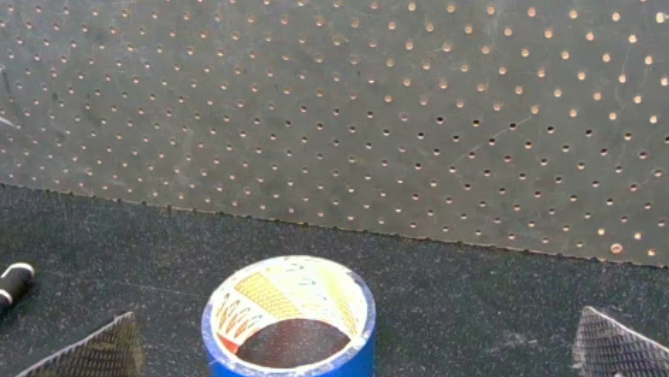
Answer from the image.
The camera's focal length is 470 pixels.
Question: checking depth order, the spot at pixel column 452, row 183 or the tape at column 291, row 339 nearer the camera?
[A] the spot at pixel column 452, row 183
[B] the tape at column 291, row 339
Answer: [B] the tape at column 291, row 339

